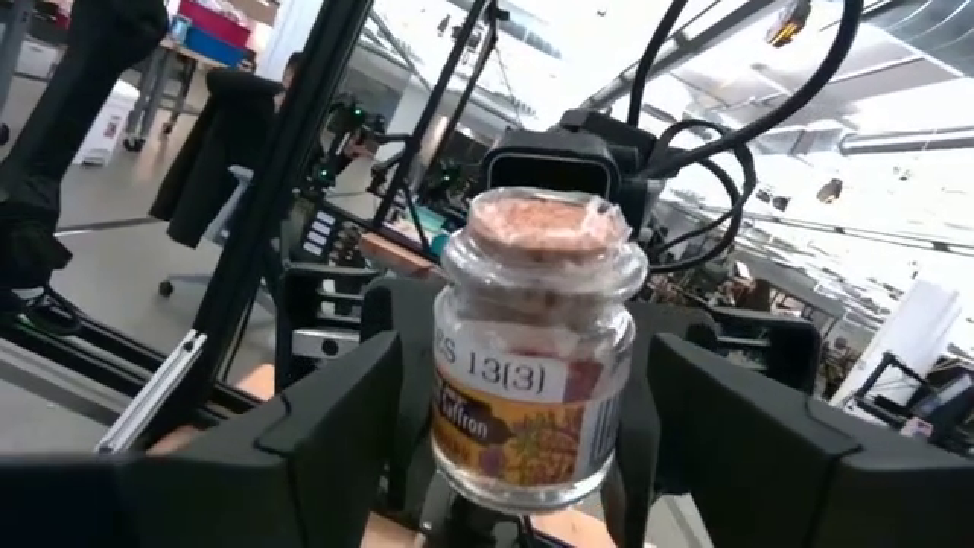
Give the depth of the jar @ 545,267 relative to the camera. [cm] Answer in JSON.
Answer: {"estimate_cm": 8.0}
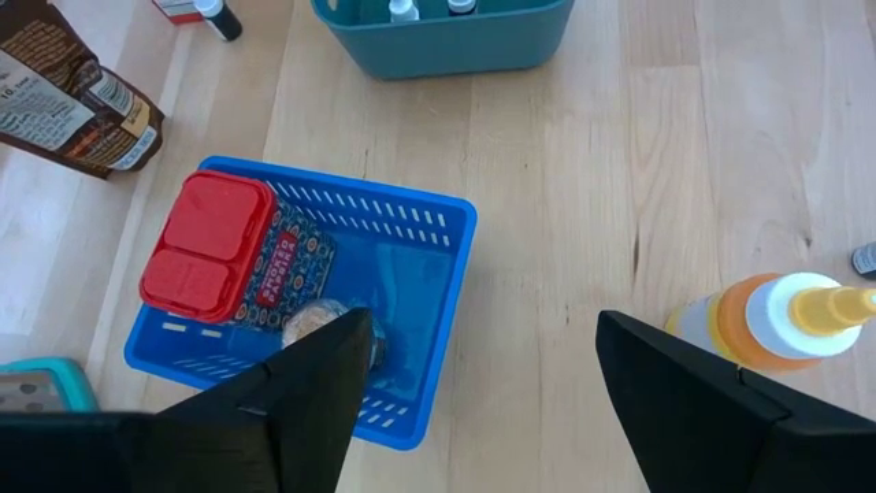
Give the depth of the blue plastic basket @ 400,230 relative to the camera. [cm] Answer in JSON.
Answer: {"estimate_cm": 25.0}
